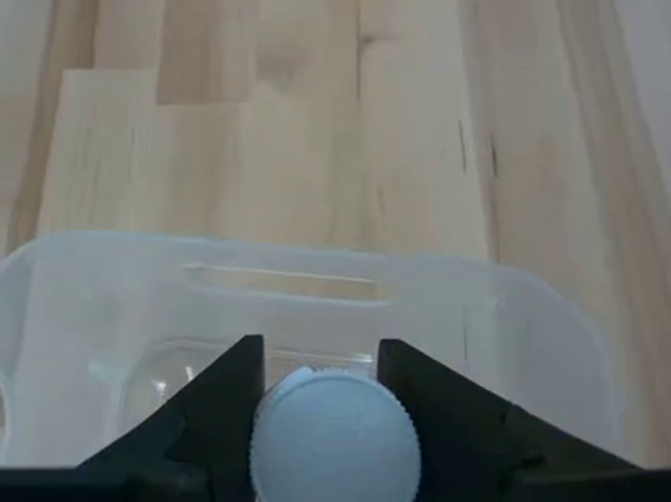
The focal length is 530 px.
what is distance of the white cap at pixel 332,455 to the camera
Tell me briefly.
Answer:
77 millimeters.
How far away does pixel 665,434 sit from the point where this was shot? Tell me briefly.
Answer:
Approximately 196 millimeters.
Estimate the distance between the camera and pixel 299,279. Tell me briefly.
Answer:
Close to 206 millimeters.
